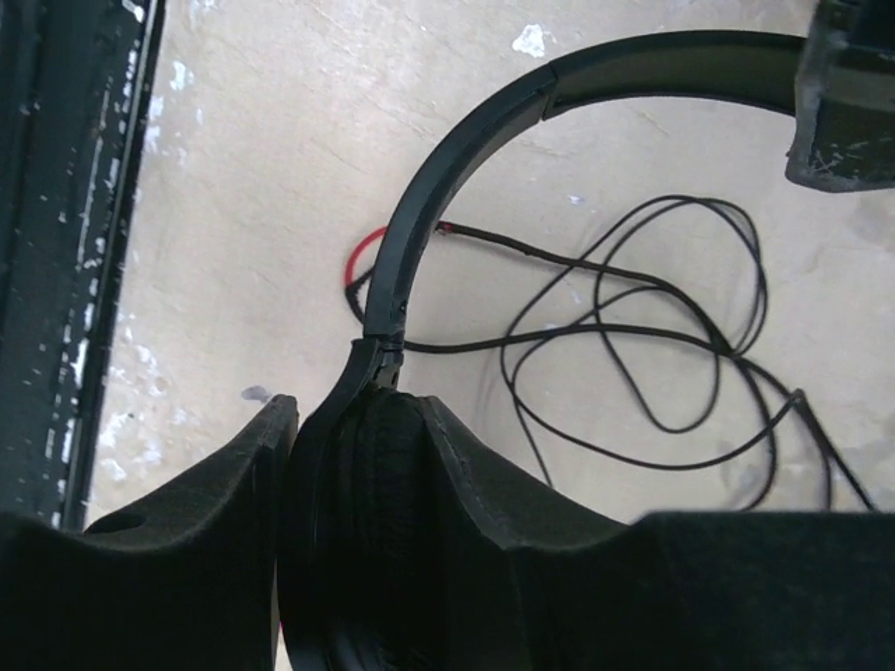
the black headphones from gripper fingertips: 31 mm
